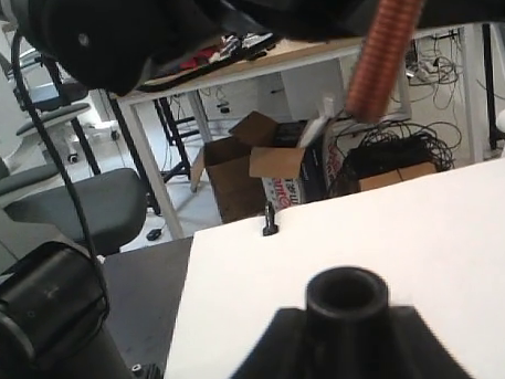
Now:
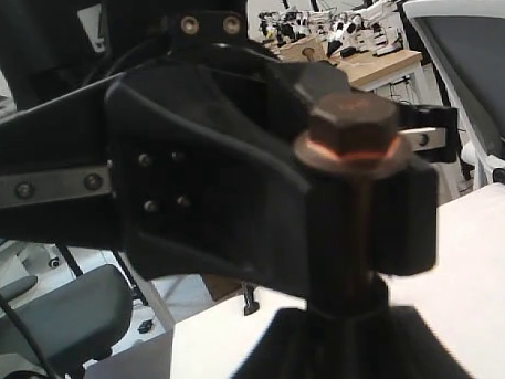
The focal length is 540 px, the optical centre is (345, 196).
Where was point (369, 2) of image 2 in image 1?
out of view
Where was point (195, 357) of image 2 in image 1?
[211, 265]
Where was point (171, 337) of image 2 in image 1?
[189, 242]
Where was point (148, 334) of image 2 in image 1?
[156, 241]
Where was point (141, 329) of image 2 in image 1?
[150, 237]
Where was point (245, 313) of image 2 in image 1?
[264, 233]
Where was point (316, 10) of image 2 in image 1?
out of view
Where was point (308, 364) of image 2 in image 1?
on the gripper
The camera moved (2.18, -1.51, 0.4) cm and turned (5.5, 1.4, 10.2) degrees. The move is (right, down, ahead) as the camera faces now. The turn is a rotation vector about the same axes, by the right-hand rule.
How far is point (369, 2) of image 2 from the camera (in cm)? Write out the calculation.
Match in image 1: out of view, so can't triangulate
Estimated depth ≈ 216.9 cm
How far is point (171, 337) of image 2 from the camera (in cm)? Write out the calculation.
Match in image 1: (189, 242)
Lens distortion: small
With the camera's turn undone = (189, 242) rotated by (-5.5, -1.4, -10.2) degrees = (188, 324)
Disparity in x = 188 - 171 = 17 px
Pixels from centre = 188 - 345 = -157 px
Depth = (focal length × move right - pixels from centre × move ahead) / disparity = (540 × 2.18 - (-157) × 0.4) / 17 = (1177.2 - (-62.8)) / 17 = 1240 / 17 = 72.9 cm
